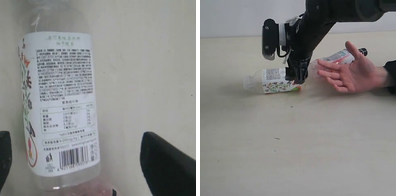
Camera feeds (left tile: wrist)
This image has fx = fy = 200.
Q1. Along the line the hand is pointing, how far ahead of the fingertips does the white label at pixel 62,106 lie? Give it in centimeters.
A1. 3.8 centimeters

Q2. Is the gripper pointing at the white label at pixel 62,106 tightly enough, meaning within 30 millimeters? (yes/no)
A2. yes

